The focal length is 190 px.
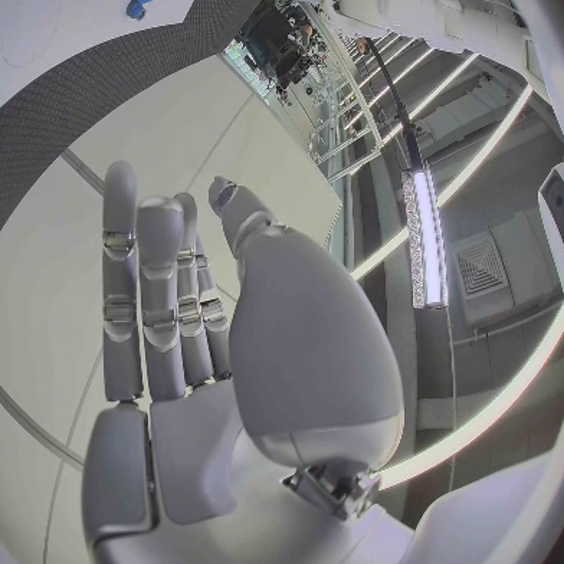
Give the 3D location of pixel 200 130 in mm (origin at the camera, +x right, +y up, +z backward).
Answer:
(-438, 685, -885)

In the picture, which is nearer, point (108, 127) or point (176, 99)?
point (108, 127)

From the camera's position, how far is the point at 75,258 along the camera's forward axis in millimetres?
568

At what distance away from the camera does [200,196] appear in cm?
94.5

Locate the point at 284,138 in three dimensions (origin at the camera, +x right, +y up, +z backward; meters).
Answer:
(0.036, 0.762, -1.159)

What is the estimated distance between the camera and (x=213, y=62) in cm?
84.2

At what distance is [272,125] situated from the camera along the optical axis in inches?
43.49

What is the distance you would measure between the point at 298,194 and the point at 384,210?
165.2 centimetres

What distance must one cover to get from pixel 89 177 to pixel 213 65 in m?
0.911

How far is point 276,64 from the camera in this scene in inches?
49.47

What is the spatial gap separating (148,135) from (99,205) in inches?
15.50

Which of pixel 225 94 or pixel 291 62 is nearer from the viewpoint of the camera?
pixel 225 94

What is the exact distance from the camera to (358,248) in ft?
7.812

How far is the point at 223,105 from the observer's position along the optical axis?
3.040 ft

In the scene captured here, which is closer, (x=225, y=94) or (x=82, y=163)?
(x=82, y=163)

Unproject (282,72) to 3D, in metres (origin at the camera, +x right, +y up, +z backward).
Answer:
(0.070, 1.498, -1.345)

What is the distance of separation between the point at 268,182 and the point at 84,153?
109.2 cm

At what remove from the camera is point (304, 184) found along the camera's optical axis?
1284 mm

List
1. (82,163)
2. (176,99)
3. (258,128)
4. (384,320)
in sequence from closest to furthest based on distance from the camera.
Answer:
(82,163), (176,99), (258,128), (384,320)

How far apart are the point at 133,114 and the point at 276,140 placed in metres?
0.892

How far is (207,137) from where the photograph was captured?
35.99 inches

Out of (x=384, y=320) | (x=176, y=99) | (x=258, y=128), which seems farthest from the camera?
(x=384, y=320)

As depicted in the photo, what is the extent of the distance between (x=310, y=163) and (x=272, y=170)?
31.0 centimetres
